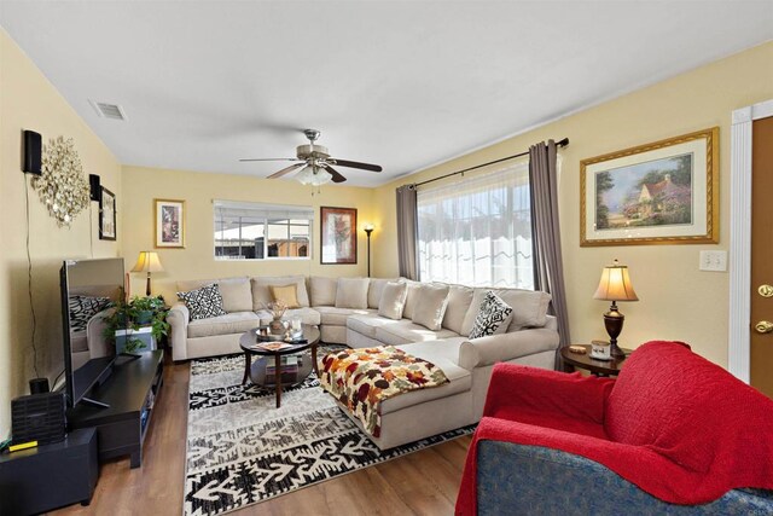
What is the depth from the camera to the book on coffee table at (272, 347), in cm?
299.0
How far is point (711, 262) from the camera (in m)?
2.239
